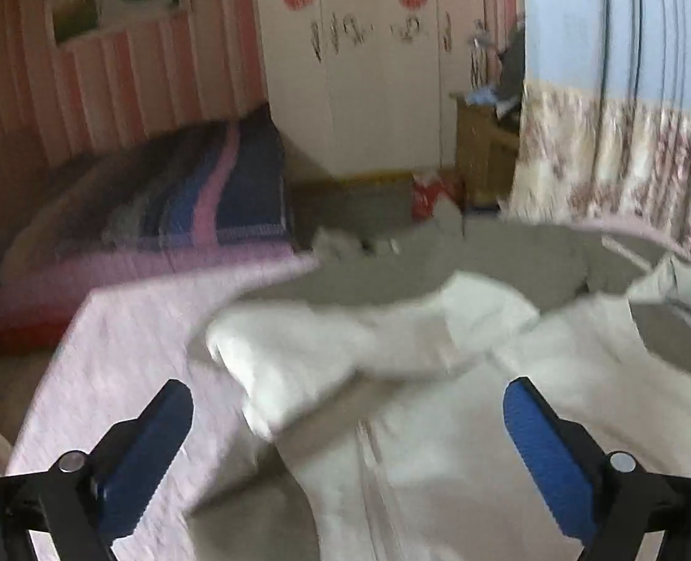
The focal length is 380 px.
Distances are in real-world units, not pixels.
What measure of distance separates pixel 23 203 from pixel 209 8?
6.549 ft

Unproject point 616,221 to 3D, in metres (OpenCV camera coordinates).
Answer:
(0.521, -0.112, 0.593)

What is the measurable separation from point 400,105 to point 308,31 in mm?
835

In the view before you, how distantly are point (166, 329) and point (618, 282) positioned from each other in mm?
569

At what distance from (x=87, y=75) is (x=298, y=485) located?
3528 mm

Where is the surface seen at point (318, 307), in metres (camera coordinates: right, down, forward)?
(-0.027, 0.028, 0.384)

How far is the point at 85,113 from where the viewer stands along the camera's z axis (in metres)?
2.501

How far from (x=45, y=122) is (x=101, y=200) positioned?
2094 mm

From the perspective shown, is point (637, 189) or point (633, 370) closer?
point (633, 370)

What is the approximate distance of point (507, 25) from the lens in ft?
6.799

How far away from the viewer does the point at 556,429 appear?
0.077m

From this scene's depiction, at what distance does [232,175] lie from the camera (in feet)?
5.043

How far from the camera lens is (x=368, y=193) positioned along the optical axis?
263.6 centimetres

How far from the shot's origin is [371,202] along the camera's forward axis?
2504 millimetres

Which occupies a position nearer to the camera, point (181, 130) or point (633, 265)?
point (633, 265)

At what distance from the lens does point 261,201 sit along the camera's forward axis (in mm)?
1308

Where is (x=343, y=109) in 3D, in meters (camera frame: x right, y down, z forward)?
(-0.015, -1.173, 2.443)

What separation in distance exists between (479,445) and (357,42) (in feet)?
8.499

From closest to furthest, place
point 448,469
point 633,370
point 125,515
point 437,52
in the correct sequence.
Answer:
point 125,515 < point 448,469 < point 633,370 < point 437,52

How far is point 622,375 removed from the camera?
0.296 meters

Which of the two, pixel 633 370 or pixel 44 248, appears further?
pixel 44 248

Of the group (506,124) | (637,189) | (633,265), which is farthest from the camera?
(506,124)

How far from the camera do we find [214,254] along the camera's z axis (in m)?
1.283
